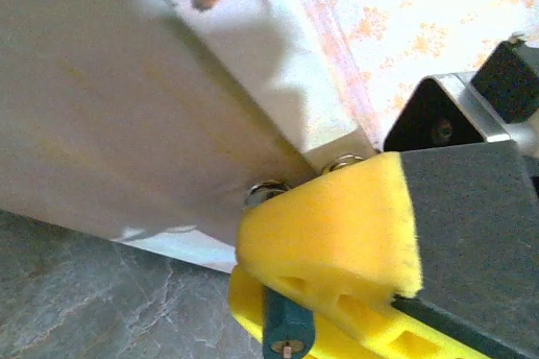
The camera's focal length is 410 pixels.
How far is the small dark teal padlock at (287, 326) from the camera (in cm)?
9.0
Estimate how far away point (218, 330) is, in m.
0.18
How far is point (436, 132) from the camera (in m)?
0.15
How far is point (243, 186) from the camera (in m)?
0.11
